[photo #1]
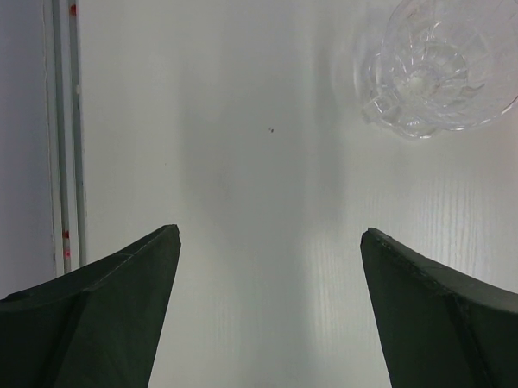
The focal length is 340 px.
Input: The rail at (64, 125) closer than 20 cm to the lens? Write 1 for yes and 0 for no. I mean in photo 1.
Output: 0
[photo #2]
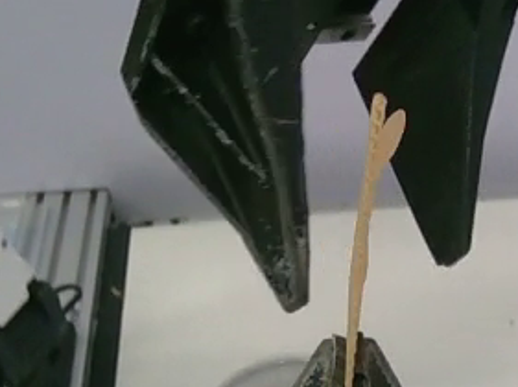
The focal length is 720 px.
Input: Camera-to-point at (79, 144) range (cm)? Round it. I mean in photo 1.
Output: The point at (79, 144) sits about 34 cm away.
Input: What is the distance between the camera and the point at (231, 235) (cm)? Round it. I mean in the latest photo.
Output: Close to 81 cm.
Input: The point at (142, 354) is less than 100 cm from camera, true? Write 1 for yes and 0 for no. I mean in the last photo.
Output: 1
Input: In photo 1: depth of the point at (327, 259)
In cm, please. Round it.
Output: 32 cm.
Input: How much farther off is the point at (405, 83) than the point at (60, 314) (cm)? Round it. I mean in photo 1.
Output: Something like 24 cm.
